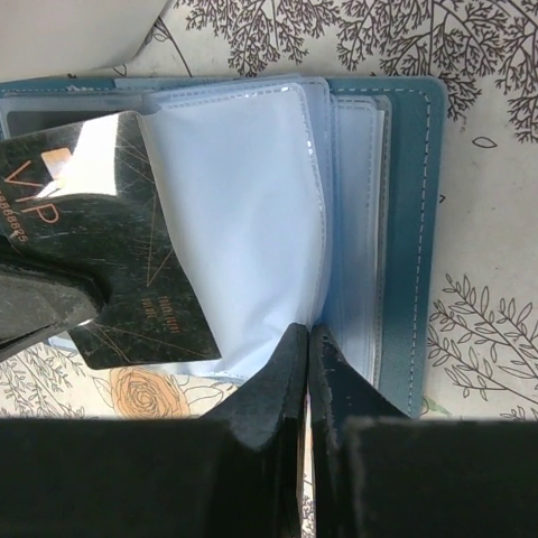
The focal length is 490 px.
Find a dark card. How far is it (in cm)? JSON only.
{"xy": [64, 178], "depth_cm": 13.9}
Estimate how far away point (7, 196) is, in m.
0.143
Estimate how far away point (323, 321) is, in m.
0.145
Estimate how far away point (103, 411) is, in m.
0.215
